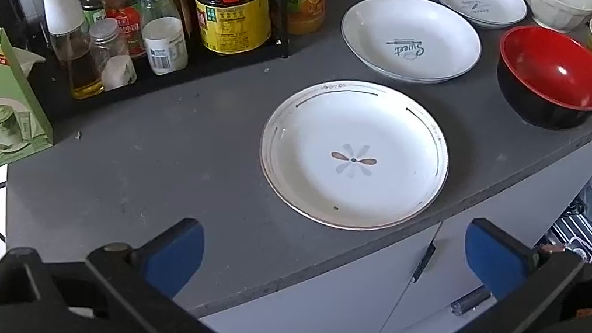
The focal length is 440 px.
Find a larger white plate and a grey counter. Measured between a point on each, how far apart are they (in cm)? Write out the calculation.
Larger white plate: at (411, 38), depth ≈ 65.2 cm
Grey counter: at (155, 151), depth ≈ 48.4 cm
Offset across the image ≈ 36.6 cm
Depth offset = 65.2 - 48.4 = 16.8 cm
Distance = √(offset across the image² + depth offset²) = √(36.6² + 16.8²) = 40.3 cm
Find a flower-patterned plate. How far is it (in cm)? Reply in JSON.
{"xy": [354, 154], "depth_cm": 49.2}
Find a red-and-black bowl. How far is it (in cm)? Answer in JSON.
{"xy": [554, 76], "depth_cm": 58.0}
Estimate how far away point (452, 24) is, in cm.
65.0
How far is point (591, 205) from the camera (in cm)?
96.7
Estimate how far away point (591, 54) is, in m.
0.540
